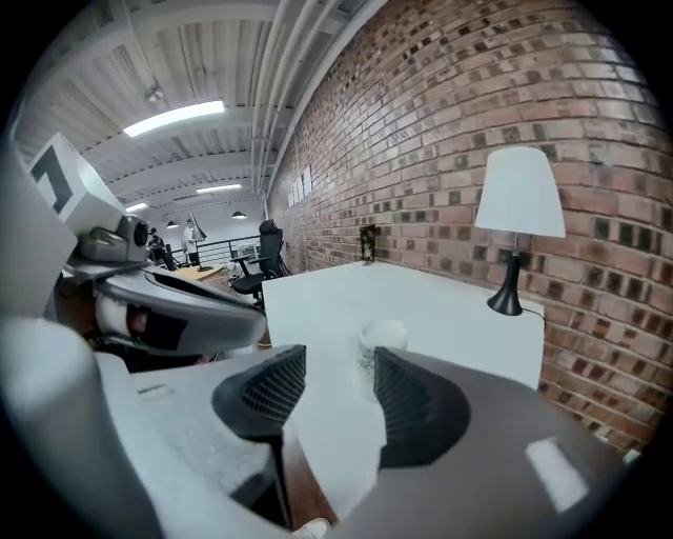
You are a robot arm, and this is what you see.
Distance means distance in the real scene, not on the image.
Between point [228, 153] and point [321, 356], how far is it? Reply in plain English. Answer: Around 450.5cm, point to point.
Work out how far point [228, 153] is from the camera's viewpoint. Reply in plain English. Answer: Maybe 278.9cm.
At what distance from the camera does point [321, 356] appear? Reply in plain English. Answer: Point [321, 356] sits about 25.5cm away.
